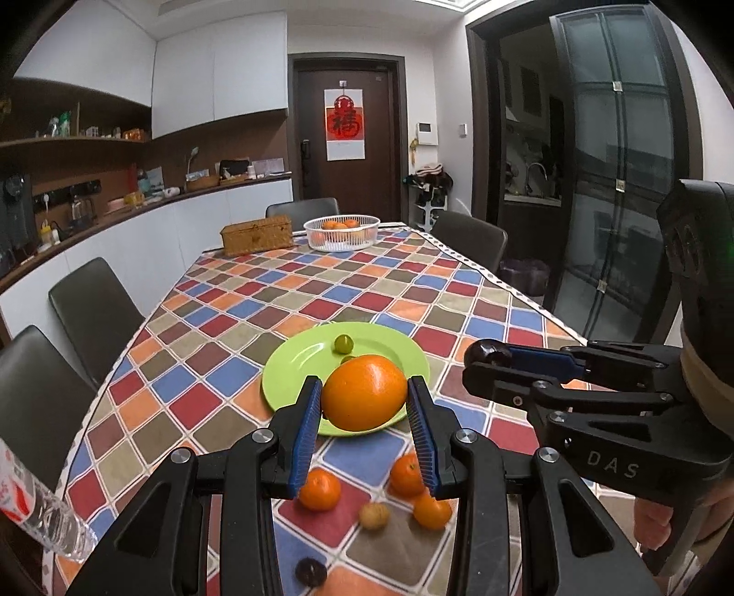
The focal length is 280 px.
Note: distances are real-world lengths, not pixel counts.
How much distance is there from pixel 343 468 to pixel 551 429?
0.22 meters

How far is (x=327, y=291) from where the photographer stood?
0.61 meters

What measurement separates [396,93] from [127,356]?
2528 mm

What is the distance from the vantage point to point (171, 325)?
506mm

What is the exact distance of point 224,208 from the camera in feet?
5.51

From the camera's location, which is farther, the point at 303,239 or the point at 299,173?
the point at 299,173

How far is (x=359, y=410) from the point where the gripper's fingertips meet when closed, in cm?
2.9

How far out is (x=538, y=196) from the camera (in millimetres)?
2300

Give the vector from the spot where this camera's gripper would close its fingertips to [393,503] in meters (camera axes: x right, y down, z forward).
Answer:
(0.027, 0.140, 0.084)

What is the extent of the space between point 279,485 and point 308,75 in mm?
2636

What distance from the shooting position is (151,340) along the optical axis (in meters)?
0.45

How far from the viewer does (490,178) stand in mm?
1704

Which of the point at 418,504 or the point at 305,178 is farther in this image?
the point at 305,178

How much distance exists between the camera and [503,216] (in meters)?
1.89

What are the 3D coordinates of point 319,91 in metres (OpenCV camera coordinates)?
(-0.373, -1.831, 1.799)

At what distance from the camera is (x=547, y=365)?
132mm

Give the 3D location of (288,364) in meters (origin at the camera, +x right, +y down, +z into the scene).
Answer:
(-0.104, 0.072, 0.376)

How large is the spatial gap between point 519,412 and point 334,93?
2527 mm

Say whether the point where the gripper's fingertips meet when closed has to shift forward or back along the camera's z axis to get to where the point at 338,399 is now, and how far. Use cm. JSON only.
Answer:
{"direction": "back", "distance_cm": 2.7}

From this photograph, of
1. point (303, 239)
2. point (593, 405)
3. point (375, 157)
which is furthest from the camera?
point (375, 157)

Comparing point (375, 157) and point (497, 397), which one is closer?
point (497, 397)

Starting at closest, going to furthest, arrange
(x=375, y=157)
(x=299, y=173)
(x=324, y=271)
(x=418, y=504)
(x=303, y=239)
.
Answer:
(x=418, y=504)
(x=324, y=271)
(x=303, y=239)
(x=299, y=173)
(x=375, y=157)

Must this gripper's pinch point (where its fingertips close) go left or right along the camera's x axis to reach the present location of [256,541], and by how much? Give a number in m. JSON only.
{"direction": "left", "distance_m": 0.022}

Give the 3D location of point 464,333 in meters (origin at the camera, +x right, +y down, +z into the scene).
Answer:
(0.168, 0.037, 0.452)

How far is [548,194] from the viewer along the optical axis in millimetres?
2400

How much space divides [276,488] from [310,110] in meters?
2.52
